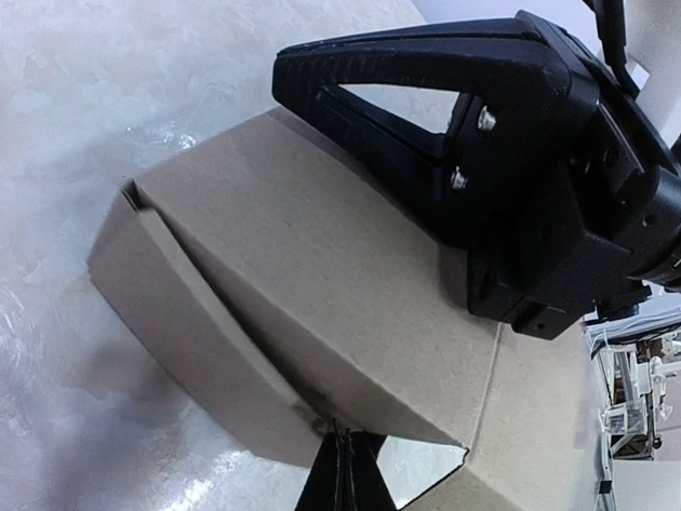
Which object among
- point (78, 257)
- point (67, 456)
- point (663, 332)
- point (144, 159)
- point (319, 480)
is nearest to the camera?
point (319, 480)

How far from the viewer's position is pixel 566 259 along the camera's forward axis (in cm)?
7.3

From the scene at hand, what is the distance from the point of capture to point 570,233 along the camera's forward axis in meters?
0.072

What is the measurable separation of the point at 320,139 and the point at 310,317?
0.062 metres

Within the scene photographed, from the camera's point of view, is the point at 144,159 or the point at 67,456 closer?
the point at 67,456

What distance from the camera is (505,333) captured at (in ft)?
0.370

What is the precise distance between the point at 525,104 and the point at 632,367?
1.398 m

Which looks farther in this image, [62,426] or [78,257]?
[78,257]

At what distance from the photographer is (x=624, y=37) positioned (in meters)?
0.070

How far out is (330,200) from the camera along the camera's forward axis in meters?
0.106

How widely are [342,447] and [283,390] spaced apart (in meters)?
0.024

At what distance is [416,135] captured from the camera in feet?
0.396

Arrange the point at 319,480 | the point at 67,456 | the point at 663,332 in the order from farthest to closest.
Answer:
the point at 663,332 → the point at 67,456 → the point at 319,480

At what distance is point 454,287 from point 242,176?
6.8 centimetres

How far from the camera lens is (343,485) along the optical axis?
0.228 ft

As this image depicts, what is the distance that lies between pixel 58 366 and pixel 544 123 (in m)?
0.166

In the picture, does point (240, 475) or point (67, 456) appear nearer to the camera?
point (67, 456)

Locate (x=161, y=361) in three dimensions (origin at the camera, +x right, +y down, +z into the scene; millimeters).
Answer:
(-68, 40, 131)

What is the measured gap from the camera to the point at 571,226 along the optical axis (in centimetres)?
7.2

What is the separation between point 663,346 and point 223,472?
140.3 centimetres

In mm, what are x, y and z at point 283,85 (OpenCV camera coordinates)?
(-17, -51, 106)

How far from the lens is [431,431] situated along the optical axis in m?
0.085

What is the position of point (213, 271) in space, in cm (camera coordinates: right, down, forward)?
(-2.9, 0.4, 8.5)
